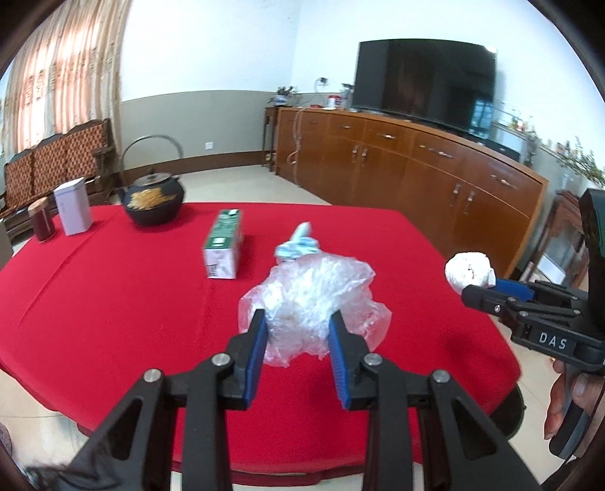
Estimate how far from the lens the red table at pixel (113, 295) is.
A) 0.257 metres
B) 0.362 metres
A
how far is it the long wooden cabinet at pixel (416, 174) to the surface at (225, 222)
A) 0.743 metres
B) 1.175 metres
B
How much is the distance from the black iron teapot at pixel (152, 199) to the red table at pixel (113, 295)?
A) 0.123 metres
B) 0.210 metres
C) 0.359 metres
D) 0.072 metres
B
Is the black iron teapot at pixel (152, 199) in excess of 0.2 metres from the lens?
A) Yes
B) No
A
Which object lies further away from the lens, the surface at (299, 318) or the long wooden cabinet at pixel (416, 174)?
A) the long wooden cabinet at pixel (416, 174)
B) the surface at (299, 318)
A
Range to the surface at (206, 249)?
A) 0.153 metres
B) 0.287 metres
B
depth from camera for the surface at (260, 82)
A) 1.438 metres
B) 3.190 metres
C) 2.142 metres
D) 0.966 metres
C
